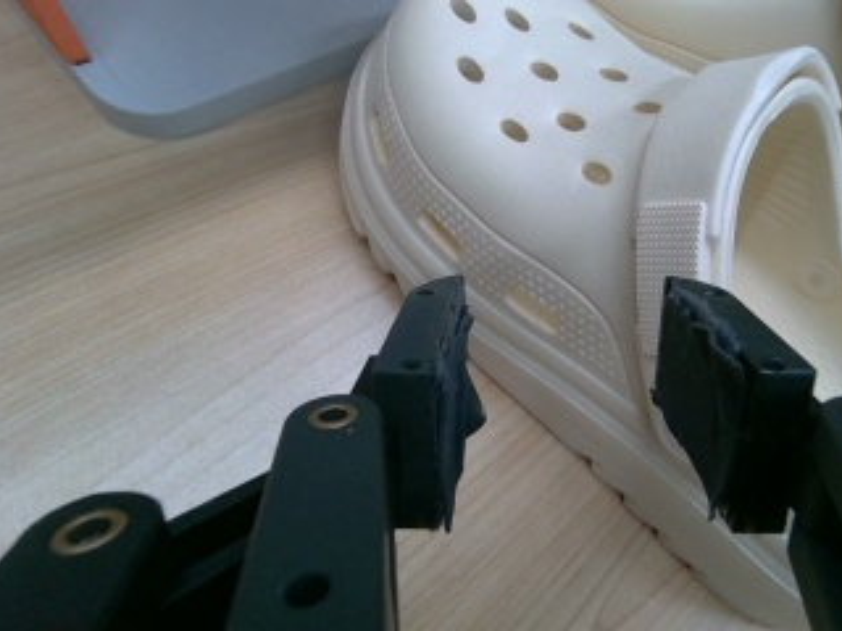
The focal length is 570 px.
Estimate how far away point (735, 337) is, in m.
0.08
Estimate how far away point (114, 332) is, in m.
0.17
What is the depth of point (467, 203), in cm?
16.0
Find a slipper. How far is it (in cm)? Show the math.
Position in the image: (572, 172)
Endpoints: (534, 414), (835, 113)
Size in pixels = √((835 - 534)² + (414 - 113)²) = 426 px
Actual size ≈ 12.3 cm
Depth = focal length × actual size / size in pixels = 570 × 12.3 / 426 = 16.5 cm
